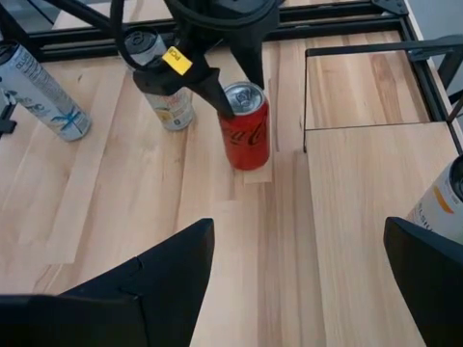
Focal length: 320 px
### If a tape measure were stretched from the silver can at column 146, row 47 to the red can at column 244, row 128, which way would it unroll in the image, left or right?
right

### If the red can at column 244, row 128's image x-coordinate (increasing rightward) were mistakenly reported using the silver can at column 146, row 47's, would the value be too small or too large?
too small

